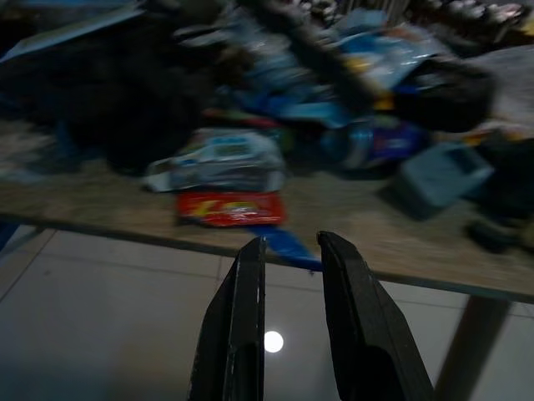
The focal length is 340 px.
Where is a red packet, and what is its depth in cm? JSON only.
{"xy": [232, 209], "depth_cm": 23.5}
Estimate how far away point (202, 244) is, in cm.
21.0
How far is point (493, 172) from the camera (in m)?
0.277
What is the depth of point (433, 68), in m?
0.279
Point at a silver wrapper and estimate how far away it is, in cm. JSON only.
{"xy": [219, 158], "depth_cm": 25.2}
